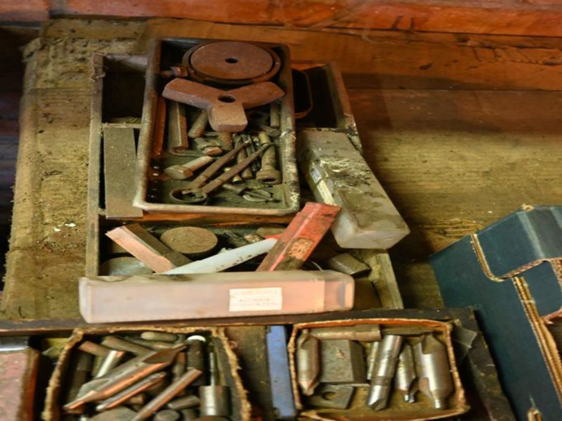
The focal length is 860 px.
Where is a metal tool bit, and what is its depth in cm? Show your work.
Pixel: (125, 375)
Endpoints: (63, 407), (185, 345)
Size in the image = √((185 - 63)² + (407 - 345)²) = 137 px
Physical size ≈ 12.5 cm
Depth = focal length · physical size / size in the image = 860 · 12.5 / 137 = 78.5 cm
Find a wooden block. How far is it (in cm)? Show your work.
Pixel: (119, 172)
Endpoints: (117, 128), (121, 217)
Size in the image = √((121 - 117)² + (217 - 128)²) = 89 px
Physical size ≈ 9.9 cm
Depth = focal length · physical size / size in the image = 860 · 9.9 / 89 = 95.7 cm
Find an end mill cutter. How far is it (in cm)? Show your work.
Pixel: (384, 372)
Endpoints: (374, 410), (393, 334)
Size in the image = √((393 - 374)² + (410 - 334)²) = 78 px
Physical size ≈ 7.5 cm
Depth = focal length · physical size / size in the image = 860 · 7.5 / 78 = 82.7 cm
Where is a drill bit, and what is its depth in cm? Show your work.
Pixel: (433, 370)
Endpoints: (426, 334), (441, 408)
Size in the image = √((441 - 426)² + (408 - 334)²) = 76 px
Physical size ≈ 7.3 cm
Depth = focal length · physical size / size in the image = 860 · 7.3 / 76 = 82.6 cm
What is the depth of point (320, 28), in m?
1.339
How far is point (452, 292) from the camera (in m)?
0.958
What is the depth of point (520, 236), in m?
0.855
